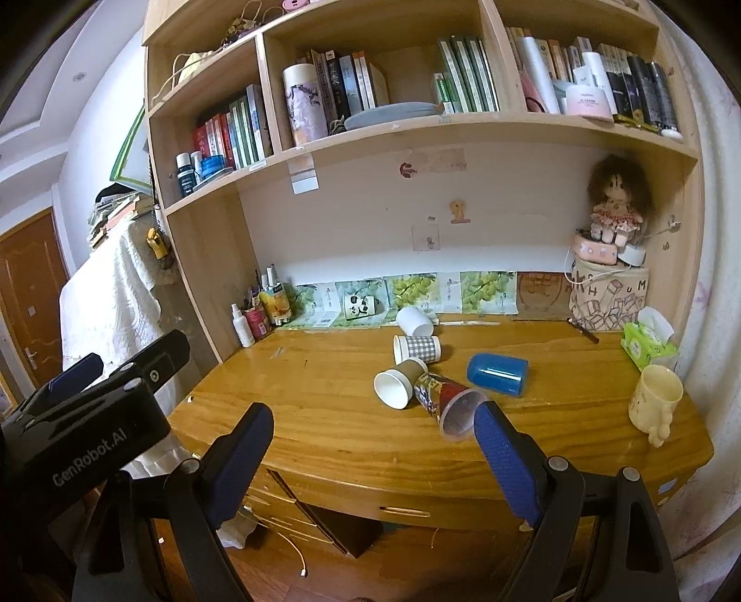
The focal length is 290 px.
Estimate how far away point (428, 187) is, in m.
0.630
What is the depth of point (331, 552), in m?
0.801
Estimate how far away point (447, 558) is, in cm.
72.2
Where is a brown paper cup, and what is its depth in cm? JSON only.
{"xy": [401, 382], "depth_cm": 45.0}
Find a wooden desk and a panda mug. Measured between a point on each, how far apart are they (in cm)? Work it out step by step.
Wooden desk: at (324, 417), depth: about 49.2 cm
Panda mug: at (359, 305), depth: about 78.0 cm
Difference across the image: about 22.4 cm
Depth difference = 78.0 - 49.2 = 28.8 cm
Straight-line distance = sqrt(difference across the image^2 + depth difference^2) = sqrt(22.4^2 + 28.8^2) = 36.5 cm
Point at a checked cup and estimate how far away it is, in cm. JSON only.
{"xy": [417, 349], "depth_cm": 53.9}
